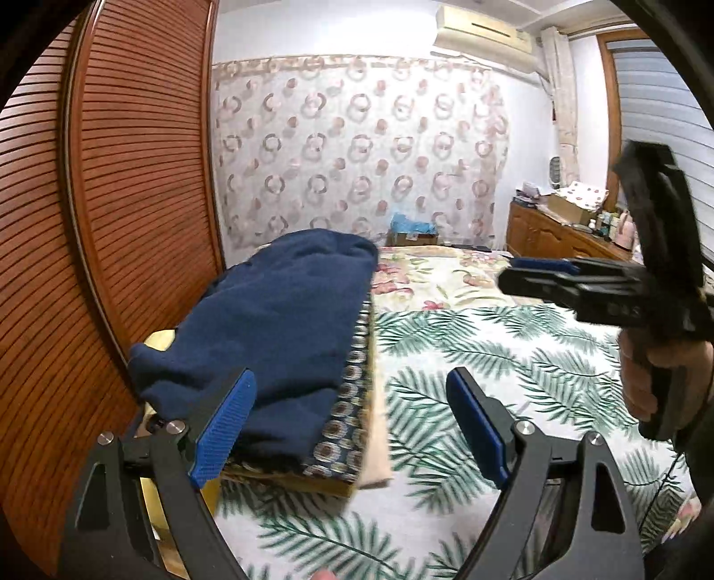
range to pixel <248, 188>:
6.1 ft
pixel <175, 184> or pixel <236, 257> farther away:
pixel <236, 257>
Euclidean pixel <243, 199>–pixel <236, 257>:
1.7 ft
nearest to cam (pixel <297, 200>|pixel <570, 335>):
pixel <570, 335>
